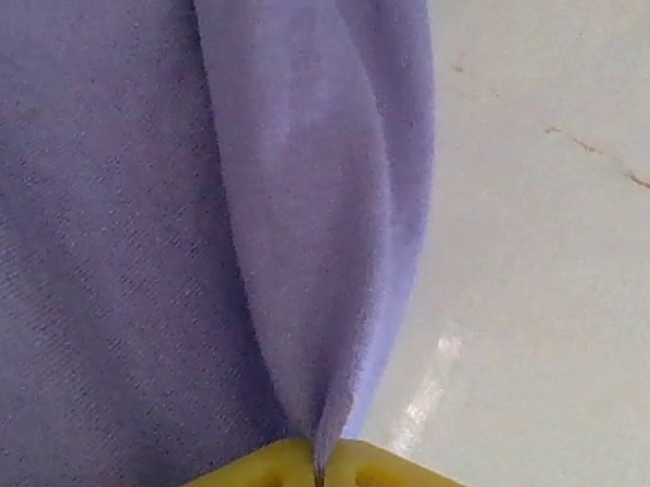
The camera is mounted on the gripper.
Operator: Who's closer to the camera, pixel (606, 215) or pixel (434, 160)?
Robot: Pixel (434, 160).
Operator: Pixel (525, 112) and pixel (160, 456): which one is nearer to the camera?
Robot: Pixel (160, 456).
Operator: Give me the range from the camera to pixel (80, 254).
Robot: 4.2 inches.
